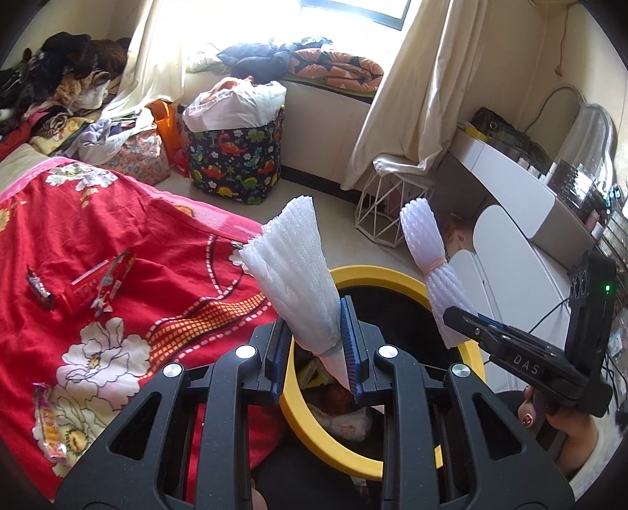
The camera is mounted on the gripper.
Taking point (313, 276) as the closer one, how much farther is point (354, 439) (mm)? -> 216
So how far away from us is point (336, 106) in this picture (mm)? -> 1190
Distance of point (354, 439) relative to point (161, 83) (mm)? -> 1937
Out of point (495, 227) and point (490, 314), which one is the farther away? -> point (495, 227)
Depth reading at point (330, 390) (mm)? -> 378
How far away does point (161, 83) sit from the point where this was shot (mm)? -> 1071
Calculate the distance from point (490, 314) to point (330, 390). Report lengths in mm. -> 465
